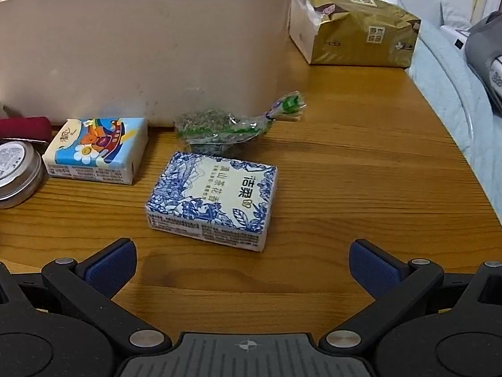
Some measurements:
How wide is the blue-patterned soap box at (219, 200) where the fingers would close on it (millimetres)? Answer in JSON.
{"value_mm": 63}
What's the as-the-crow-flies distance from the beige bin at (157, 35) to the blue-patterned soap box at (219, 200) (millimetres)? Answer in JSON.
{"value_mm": 103}
